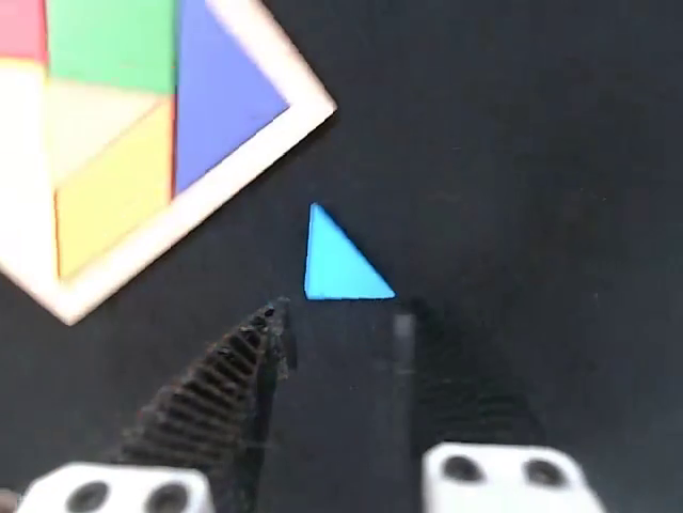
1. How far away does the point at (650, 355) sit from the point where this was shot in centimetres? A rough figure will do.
~23 cm
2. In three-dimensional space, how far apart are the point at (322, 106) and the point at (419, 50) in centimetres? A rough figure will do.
~4 cm
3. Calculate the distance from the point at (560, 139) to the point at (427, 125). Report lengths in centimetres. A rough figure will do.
~5 cm
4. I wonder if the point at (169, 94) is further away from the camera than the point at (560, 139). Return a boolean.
false
